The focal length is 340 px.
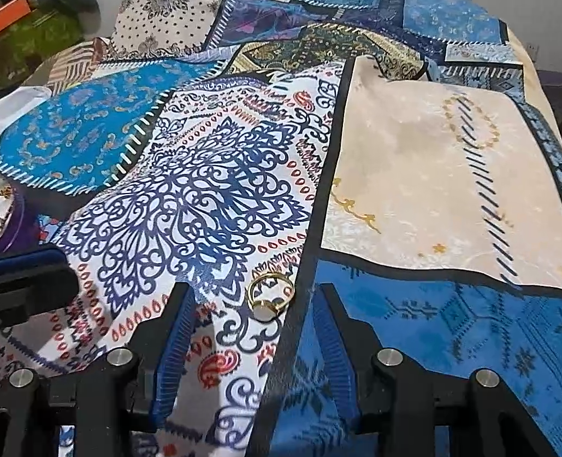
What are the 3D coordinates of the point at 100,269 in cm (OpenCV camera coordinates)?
(-8.6, 2.1, 14.5)

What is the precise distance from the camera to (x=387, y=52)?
36.8 centimetres

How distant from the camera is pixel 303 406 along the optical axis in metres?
0.105

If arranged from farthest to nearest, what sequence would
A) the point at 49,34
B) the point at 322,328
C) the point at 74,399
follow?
the point at 49,34 > the point at 322,328 > the point at 74,399

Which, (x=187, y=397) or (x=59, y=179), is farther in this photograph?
(x=59, y=179)

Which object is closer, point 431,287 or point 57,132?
point 431,287

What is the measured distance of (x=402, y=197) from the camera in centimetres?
18.2

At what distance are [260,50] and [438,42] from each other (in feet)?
0.954

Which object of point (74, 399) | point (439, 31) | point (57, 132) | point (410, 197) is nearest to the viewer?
point (74, 399)

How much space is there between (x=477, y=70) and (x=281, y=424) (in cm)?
48.7

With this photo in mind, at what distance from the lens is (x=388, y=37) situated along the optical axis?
0.391 meters

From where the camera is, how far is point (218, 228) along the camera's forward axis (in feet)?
0.510

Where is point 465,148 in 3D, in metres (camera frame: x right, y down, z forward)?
(0.134, -0.055, 0.212)

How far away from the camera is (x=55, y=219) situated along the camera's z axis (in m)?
0.221

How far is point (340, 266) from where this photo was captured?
0.141 meters

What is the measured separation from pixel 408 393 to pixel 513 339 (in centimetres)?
8.8

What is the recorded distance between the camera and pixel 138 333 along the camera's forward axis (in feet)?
0.285

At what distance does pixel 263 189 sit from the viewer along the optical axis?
17.1 cm

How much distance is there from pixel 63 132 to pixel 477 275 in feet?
1.230

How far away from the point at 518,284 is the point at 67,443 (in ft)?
0.694

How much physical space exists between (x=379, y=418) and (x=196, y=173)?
140mm

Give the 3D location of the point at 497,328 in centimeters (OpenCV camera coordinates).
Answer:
(9.4, 4.4, 11.9)
